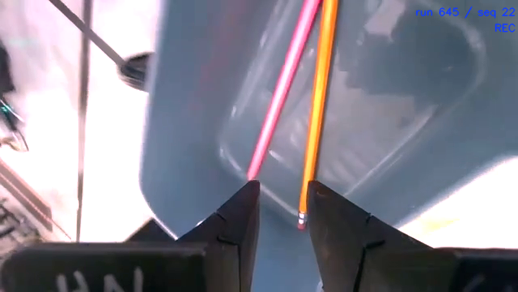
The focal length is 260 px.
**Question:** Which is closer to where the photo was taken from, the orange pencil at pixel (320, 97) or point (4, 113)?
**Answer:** The orange pencil at pixel (320, 97)

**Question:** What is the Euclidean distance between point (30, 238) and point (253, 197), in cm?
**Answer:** 569.7 centimeters

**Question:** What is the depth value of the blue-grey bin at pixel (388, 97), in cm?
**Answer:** 15.1 centimeters

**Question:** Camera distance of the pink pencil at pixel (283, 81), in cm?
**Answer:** 17.3 centimeters

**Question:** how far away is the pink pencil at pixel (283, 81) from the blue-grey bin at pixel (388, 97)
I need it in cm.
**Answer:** 6.5 centimeters

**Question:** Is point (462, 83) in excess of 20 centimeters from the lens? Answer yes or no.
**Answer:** No

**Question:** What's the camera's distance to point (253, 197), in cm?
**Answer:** 8.7 centimeters

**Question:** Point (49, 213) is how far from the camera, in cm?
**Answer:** 366.0 centimeters

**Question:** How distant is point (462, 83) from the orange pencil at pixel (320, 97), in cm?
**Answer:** 7.3 centimeters

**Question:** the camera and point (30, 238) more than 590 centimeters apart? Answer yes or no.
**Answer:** No

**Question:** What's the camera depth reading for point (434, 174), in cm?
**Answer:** 13.6 centimeters

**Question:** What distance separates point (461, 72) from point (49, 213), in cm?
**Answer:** 478.5 centimeters

